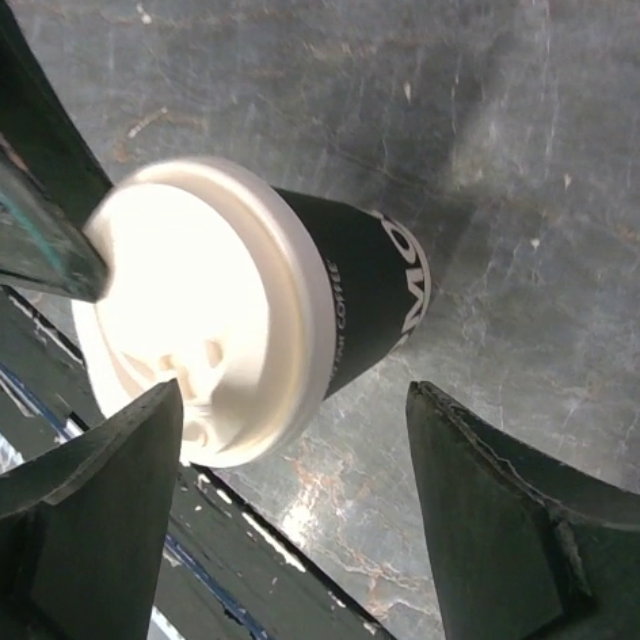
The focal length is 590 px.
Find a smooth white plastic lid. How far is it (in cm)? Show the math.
Location: (212, 312)
Edges: (162, 162), (246, 461)
Span in the image = √((246 − 162)² + (461 − 162)²) = 311 px
Physical span ≈ 8.6 cm
Depth = focal length × physical span / span in the image = 590 × 8.6 / 311 = 16.3 cm
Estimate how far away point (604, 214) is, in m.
0.20
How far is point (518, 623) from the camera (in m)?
0.08
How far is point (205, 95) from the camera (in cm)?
29.7
